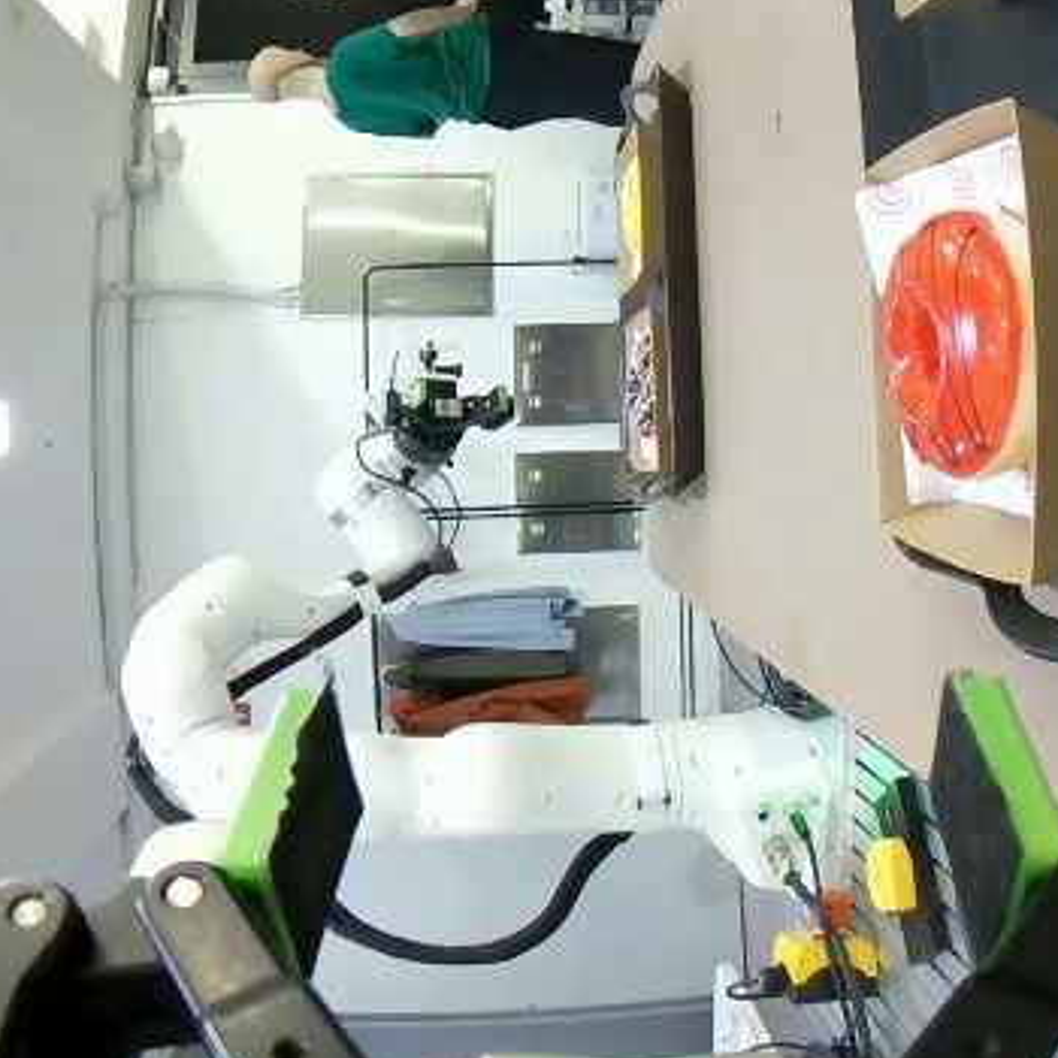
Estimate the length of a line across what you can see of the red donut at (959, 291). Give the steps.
Actual size ≈ 8.6 cm
Edge pixels: (958, 213), (958, 476)
Size in pixels = 476 - 213 = 263 px
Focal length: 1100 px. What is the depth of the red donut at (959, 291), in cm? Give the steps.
Distance from the camera = focal length · actual size / size in pixels = 1100 · 8.6 / 263 = 36.0 cm
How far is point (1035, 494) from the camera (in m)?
0.298
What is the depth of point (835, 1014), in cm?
90.4
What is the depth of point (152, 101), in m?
4.167
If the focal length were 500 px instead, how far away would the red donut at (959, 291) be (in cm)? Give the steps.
Distance from the camera = focal length · actual size / size in pixels = 500 · 8.6 / 263 = 16.3 cm
